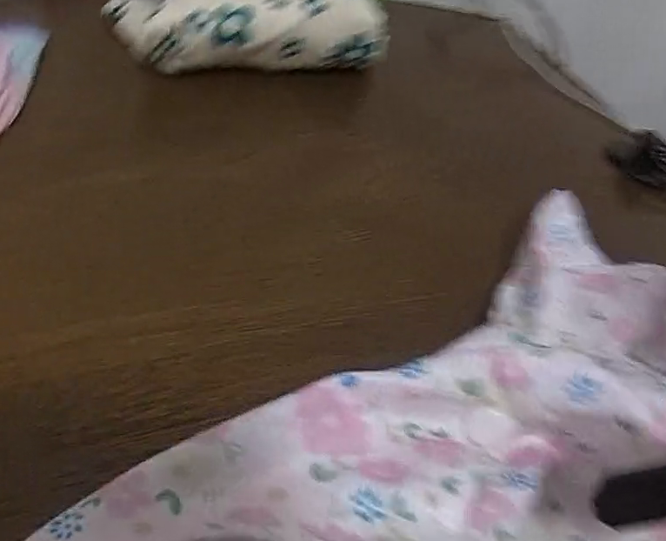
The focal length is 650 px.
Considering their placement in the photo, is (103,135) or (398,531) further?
(103,135)

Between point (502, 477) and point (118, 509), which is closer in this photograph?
point (118, 509)

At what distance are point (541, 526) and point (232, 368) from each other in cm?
12.1

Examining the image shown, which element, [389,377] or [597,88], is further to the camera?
[597,88]

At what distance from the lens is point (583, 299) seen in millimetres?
270

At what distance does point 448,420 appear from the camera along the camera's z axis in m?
0.212

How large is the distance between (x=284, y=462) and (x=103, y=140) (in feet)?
0.670

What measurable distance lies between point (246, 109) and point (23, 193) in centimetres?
14.0

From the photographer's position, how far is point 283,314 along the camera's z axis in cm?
25.5

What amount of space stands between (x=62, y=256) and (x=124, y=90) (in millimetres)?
142

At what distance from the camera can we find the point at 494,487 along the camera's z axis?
0.200 meters

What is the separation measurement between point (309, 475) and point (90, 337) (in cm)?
9.7

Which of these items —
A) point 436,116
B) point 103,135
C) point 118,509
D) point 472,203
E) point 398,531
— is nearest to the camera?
point 118,509

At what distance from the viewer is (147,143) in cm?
31.7

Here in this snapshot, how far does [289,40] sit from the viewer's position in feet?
1.224

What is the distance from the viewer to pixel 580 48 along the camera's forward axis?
0.796 meters

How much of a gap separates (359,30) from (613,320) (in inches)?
9.25

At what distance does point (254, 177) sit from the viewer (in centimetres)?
31.6

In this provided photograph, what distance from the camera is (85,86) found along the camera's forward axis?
13.64 inches

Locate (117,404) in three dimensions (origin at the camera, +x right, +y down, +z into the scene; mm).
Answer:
(-72, 43, 206)

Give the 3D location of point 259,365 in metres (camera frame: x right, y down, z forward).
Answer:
(-0.027, 0.034, 0.233)

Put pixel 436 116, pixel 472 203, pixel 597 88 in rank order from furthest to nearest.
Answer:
pixel 597 88, pixel 436 116, pixel 472 203

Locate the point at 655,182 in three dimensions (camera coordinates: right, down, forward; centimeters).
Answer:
(24.5, -7.8, 45.6)
